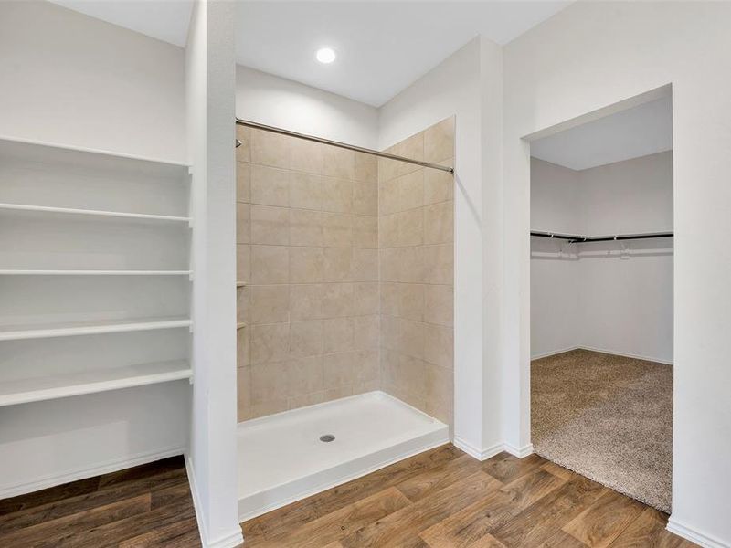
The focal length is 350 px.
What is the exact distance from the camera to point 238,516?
162 centimetres

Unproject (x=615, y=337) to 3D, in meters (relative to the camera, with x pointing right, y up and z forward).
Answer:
(3.24, -0.83, 4.70)

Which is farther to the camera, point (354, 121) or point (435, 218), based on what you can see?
point (354, 121)

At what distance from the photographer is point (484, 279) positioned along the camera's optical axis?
2.25m

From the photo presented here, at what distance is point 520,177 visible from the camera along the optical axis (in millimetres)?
2270

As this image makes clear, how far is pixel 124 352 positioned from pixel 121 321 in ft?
0.65

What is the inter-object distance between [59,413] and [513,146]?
309 cm

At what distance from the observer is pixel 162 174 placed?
2063 mm

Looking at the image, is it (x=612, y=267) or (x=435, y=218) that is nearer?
(x=435, y=218)

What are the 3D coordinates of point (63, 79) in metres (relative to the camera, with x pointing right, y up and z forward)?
(-1.68, 1.08, 1.88)

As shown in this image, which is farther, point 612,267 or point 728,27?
point 612,267

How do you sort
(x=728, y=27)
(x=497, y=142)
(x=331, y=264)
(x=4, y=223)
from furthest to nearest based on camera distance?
(x=331, y=264) > (x=497, y=142) > (x=4, y=223) > (x=728, y=27)

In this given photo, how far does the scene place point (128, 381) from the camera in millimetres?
1794

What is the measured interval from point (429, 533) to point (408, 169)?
2.32 m

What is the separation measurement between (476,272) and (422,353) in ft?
2.58

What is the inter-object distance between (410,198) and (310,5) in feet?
4.55

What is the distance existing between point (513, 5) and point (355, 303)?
220cm

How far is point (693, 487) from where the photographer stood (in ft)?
5.13

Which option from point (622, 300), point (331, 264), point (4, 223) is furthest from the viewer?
point (622, 300)

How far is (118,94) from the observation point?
202cm

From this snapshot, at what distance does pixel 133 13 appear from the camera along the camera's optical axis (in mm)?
1912

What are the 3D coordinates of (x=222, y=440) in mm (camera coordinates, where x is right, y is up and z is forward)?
(-605, -703, 1457)

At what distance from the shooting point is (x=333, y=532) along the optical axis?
61.8 inches
